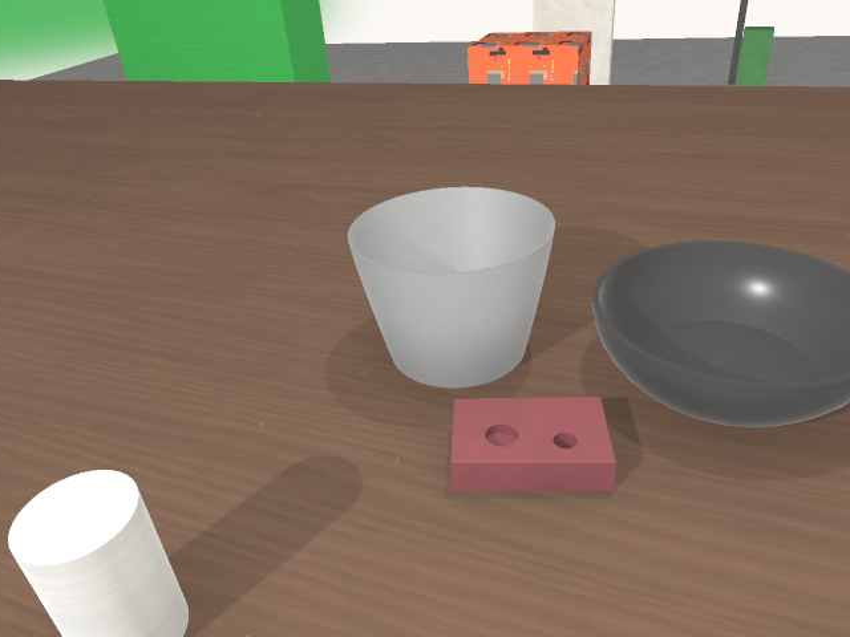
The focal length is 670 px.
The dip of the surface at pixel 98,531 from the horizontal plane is 0°.
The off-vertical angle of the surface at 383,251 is 11°.
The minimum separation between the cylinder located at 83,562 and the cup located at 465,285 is 12.8 cm.
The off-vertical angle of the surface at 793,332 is 46°.
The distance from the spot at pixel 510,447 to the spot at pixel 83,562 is 15.1 cm.
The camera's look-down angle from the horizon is 32°.
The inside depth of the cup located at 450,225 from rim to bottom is 6.7 cm.
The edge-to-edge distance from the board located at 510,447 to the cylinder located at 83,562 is 10.4 cm.
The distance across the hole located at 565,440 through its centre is 0.9 cm.
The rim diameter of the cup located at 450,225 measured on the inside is 9.4 cm.
